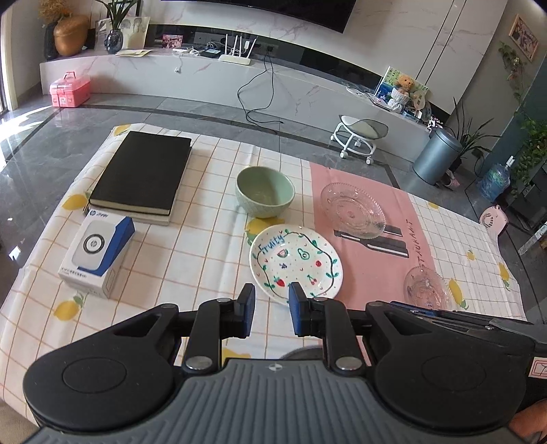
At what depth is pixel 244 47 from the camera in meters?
1.328

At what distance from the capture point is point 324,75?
1512mm

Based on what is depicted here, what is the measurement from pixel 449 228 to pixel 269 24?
154.5 centimetres

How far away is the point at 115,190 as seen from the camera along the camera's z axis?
337mm

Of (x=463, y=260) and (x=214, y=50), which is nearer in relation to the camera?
(x=463, y=260)

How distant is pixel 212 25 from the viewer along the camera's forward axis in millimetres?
1233

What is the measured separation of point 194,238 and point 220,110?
130.6cm

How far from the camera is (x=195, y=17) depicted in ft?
3.871

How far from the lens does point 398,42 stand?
123.8cm

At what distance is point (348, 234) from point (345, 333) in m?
0.389

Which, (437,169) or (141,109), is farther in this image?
(437,169)

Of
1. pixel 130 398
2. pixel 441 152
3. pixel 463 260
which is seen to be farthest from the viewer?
pixel 441 152

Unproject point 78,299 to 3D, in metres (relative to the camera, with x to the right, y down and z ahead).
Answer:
(-0.251, 0.091, 0.245)

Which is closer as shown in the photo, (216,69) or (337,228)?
(337,228)

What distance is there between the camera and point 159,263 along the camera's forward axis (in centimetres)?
31.7

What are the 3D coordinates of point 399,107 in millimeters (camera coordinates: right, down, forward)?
(885, -853, 1502)

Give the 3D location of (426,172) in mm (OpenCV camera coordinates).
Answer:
(1087, -394, 1559)

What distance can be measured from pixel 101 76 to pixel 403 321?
1.966 m

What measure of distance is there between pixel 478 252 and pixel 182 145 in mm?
800

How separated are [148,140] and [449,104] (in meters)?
2.150

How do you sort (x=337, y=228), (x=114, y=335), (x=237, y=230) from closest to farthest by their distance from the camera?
(x=114, y=335) < (x=237, y=230) < (x=337, y=228)

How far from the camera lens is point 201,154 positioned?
0.486m

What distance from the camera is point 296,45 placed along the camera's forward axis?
53.66 inches
